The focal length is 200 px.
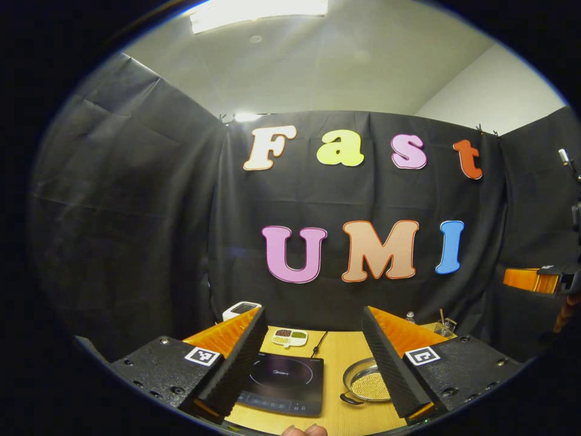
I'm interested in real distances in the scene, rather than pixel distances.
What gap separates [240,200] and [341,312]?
80.4 cm

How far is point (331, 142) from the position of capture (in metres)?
0.884

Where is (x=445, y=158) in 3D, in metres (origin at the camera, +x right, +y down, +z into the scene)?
(0.767, -0.349, 0.699)

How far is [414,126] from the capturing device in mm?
769

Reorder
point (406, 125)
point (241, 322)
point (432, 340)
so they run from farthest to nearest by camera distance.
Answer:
point (406, 125) → point (241, 322) → point (432, 340)

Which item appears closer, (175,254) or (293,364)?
(293,364)

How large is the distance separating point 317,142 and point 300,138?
96 millimetres

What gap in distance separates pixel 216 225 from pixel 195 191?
9.34 inches

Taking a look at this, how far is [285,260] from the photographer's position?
0.867m

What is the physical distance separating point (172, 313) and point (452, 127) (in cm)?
186.7

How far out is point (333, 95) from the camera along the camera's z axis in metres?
1.818

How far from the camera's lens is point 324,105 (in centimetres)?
203.6

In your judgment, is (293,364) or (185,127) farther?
(185,127)

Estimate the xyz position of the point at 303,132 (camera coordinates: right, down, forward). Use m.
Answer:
(0.057, -0.514, 0.939)

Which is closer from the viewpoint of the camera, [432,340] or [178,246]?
[432,340]

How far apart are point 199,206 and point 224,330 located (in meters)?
0.960

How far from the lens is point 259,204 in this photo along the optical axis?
0.936 metres

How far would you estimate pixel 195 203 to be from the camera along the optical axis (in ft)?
3.021

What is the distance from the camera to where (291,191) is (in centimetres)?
89.8

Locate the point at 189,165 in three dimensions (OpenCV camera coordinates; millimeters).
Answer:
(-529, -305, 867)

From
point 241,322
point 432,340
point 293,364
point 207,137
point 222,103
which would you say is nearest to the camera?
point 432,340

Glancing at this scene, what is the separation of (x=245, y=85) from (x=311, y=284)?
2348 mm

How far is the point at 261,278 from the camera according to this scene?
0.896 meters
